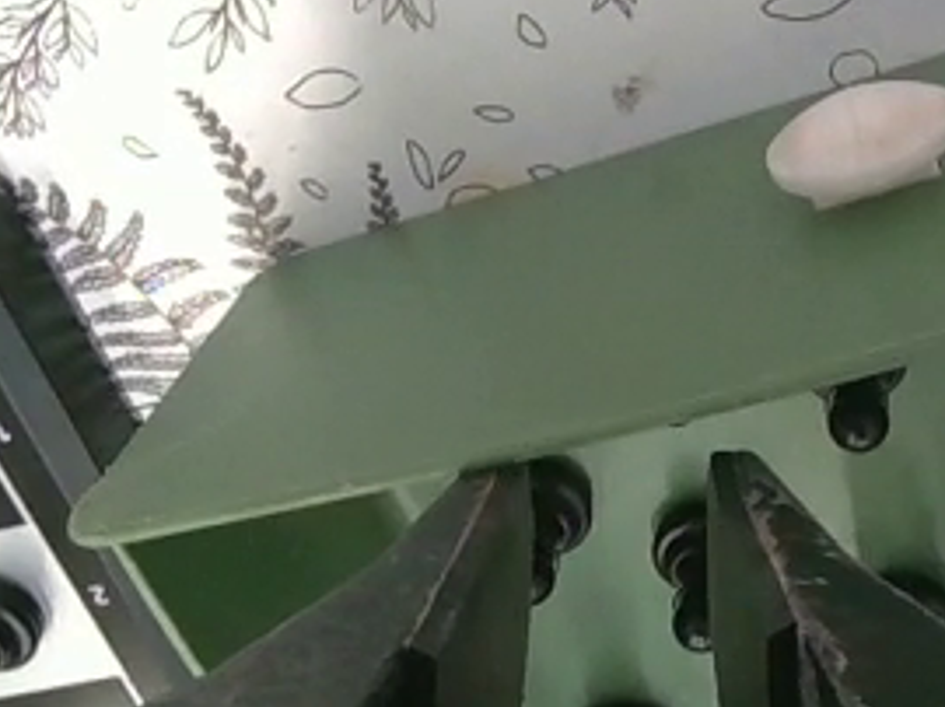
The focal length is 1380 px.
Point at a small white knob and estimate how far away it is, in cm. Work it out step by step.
Location: (859, 145)
Endpoints: (849, 90), (881, 193)
Span in the image = sqrt((881 - 849)**2 + (193 - 90)**2) = 108 px
True span ~ 1.2 cm
Distance = focal length * true span / span in the image = 1380 * 1.2 / 108 = 15.3 cm
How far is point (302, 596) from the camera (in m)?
0.182
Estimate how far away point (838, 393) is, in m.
0.184
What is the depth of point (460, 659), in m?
0.097
